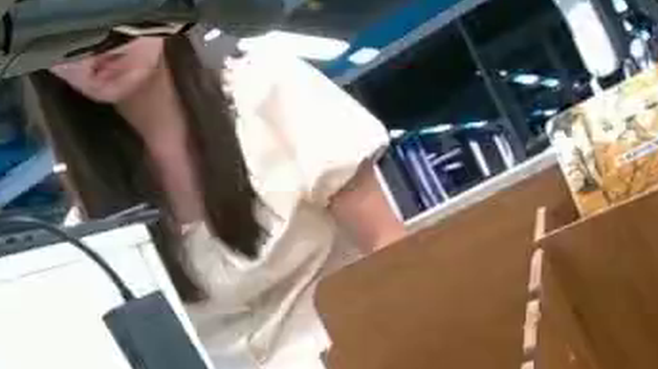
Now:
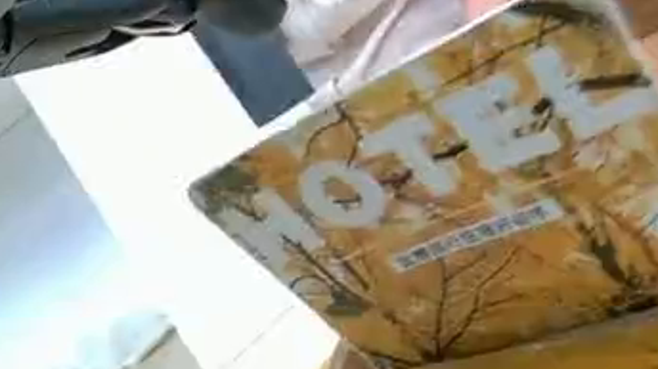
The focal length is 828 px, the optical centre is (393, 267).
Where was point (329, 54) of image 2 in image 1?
[246, 311]
